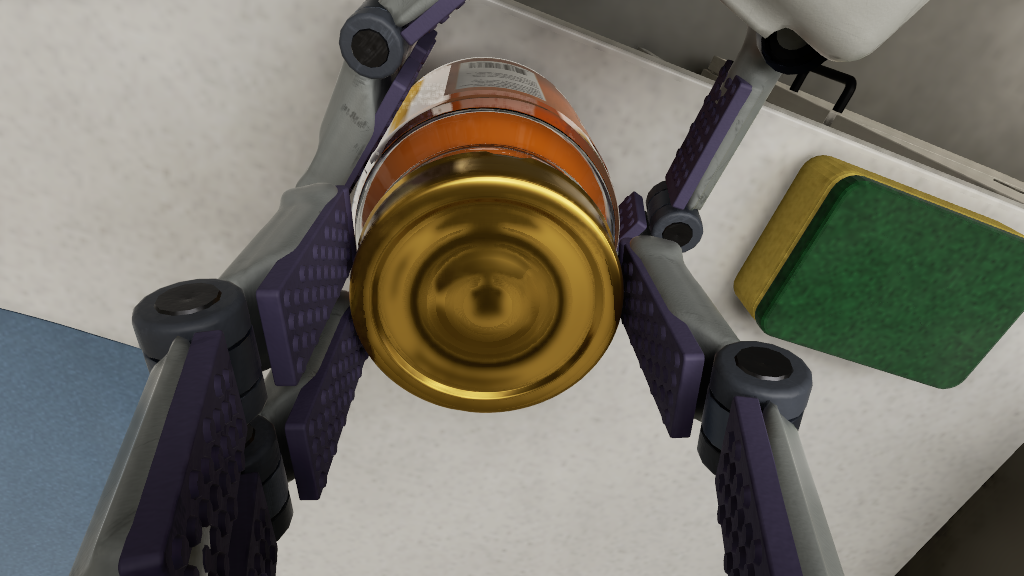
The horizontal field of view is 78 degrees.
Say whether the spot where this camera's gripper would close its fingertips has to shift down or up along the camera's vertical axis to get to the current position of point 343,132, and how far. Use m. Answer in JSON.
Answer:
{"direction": "up", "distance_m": 0.043}

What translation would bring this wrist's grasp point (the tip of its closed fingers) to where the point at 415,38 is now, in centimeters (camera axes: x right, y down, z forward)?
(-1.7, -6.0, 0.8)

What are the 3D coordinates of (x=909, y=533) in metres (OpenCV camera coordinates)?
(0.217, 0.134, 0.343)

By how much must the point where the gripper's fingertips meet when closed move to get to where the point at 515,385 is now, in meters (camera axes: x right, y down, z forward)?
(0.006, 0.018, 0.014)

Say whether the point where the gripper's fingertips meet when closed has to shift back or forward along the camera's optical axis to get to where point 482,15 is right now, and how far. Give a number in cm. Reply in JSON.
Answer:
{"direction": "forward", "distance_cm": 7.5}

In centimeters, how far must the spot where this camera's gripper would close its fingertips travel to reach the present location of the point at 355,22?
7.0

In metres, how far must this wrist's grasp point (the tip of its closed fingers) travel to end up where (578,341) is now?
0.023

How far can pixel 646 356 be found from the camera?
125 mm

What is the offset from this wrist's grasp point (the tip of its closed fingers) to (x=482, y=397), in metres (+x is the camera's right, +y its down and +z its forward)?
(-0.002, 0.021, 0.014)

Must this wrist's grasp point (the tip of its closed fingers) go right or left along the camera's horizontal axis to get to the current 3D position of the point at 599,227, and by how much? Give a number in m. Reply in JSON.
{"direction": "right", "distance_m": 0.023}

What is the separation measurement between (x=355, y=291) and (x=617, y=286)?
5.5 cm

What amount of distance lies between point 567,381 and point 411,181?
0.057m

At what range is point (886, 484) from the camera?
323mm

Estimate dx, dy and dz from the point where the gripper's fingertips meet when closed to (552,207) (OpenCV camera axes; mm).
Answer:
(13, -21, -8)

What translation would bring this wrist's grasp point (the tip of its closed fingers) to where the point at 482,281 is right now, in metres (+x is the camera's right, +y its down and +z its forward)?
(-0.001, -0.006, 0.000)

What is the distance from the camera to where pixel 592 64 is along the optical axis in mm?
217

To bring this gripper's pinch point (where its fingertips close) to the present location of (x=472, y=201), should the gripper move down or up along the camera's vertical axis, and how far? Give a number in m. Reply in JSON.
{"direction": "up", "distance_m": 0.022}

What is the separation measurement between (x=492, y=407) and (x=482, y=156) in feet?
0.191

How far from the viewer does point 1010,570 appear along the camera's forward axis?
1.267ft

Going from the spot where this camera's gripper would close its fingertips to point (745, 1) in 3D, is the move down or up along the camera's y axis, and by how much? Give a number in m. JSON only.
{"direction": "up", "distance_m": 0.065}
